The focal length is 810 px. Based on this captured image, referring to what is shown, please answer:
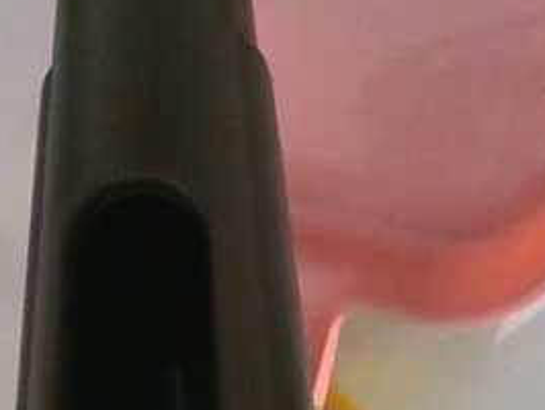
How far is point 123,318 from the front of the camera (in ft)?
0.211

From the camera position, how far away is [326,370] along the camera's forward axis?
0.282m

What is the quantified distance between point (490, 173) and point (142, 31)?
0.563ft

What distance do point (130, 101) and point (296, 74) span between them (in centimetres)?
16.9

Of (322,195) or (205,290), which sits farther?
(322,195)

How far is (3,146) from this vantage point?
0.949 ft

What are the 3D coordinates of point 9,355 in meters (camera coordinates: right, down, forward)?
(-0.118, 0.067, 0.347)

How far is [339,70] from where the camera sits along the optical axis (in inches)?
9.17

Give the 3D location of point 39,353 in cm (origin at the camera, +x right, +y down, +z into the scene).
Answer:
(-1.8, 1.2, 6.2)

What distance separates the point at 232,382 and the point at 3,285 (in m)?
0.289

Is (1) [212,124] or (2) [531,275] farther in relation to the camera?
(2) [531,275]

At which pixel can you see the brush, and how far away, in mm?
[146, 318], 65 mm

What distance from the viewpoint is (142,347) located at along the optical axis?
0.209ft

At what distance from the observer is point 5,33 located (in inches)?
10.44

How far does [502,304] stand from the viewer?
0.250m

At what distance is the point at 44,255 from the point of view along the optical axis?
2.61 inches

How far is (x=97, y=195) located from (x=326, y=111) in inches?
6.95

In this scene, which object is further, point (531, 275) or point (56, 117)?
point (531, 275)
